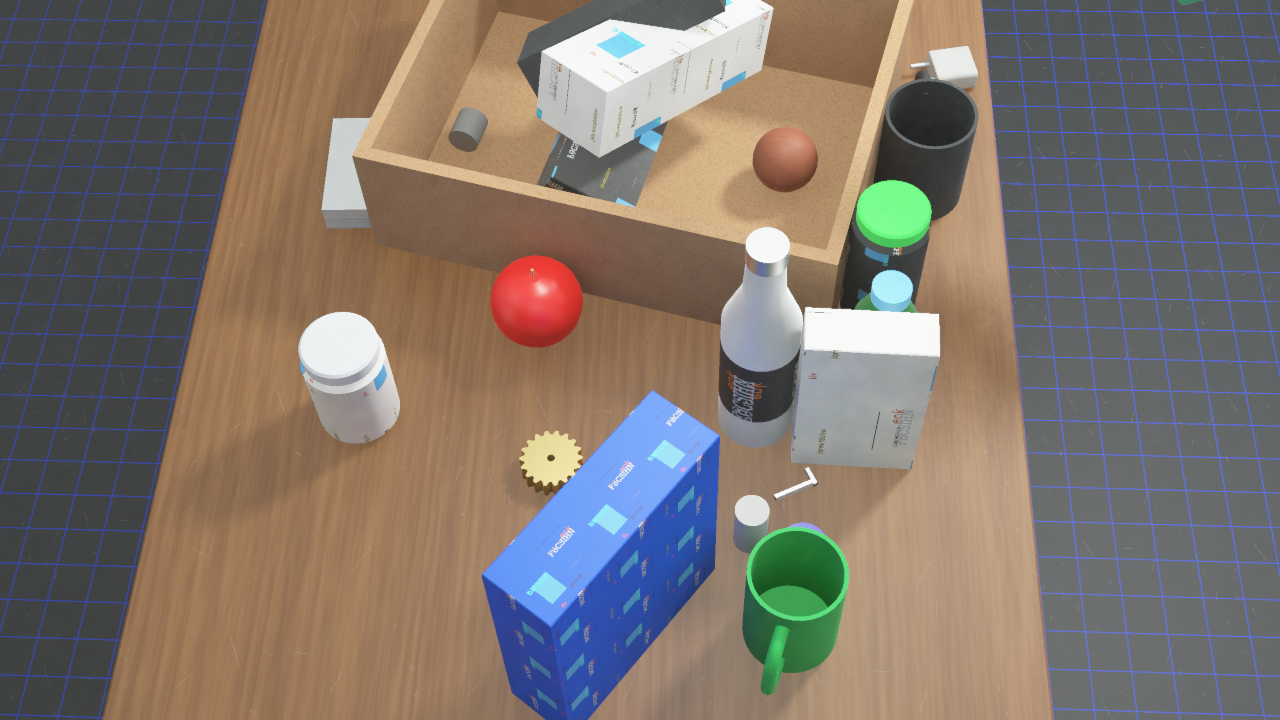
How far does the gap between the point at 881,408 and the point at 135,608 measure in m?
0.582

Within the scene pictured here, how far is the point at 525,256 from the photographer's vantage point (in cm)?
132.4

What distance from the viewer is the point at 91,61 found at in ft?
8.285

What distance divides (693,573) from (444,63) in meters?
0.529

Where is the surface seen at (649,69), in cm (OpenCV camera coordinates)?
(0.8, -23.0, 125.4)

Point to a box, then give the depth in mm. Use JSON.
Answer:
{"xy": [607, 561], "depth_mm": 984}

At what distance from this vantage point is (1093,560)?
2.024m

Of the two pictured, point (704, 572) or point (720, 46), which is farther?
point (720, 46)

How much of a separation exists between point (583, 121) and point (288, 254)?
0.300 metres

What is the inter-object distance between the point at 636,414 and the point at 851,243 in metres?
0.292

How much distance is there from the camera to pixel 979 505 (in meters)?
1.230

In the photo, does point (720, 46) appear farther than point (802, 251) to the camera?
Yes

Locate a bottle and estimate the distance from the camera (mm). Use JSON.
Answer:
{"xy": [760, 346], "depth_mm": 1140}

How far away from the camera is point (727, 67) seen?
1342mm

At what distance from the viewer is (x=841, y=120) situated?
143.6 cm

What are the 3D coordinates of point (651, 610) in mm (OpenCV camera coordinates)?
(8, 178, 1124)

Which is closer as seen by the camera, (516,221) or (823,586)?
(823,586)

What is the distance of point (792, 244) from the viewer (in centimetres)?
121.9

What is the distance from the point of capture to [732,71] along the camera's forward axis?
135.2 centimetres
